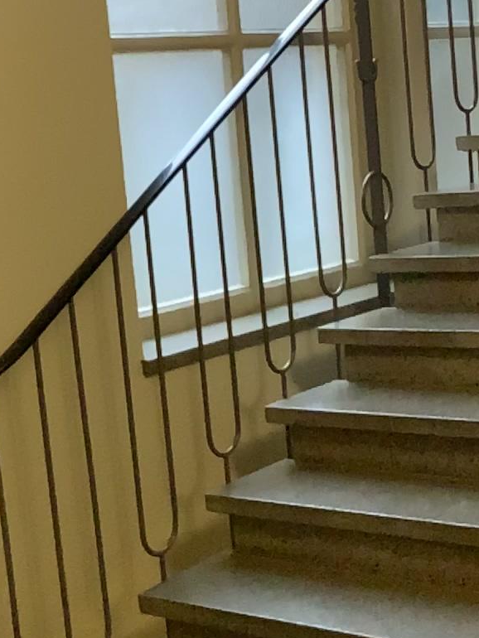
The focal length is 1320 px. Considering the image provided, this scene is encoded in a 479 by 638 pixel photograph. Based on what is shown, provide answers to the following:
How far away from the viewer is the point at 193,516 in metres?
3.73

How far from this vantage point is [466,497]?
3.18m

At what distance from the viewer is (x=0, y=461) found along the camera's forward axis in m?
3.23

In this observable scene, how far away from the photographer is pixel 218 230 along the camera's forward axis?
4022 mm

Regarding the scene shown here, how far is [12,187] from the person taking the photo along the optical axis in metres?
3.30

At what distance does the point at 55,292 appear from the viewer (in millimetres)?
3017

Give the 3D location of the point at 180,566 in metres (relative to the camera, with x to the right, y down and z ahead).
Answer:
(-0.16, 0.66, 3.56)

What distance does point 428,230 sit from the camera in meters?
4.31

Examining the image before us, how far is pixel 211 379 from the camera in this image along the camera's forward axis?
12.5 ft

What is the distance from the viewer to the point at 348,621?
2.96 m

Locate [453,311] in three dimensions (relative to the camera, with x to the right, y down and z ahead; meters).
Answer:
(0.63, -0.02, 3.96)
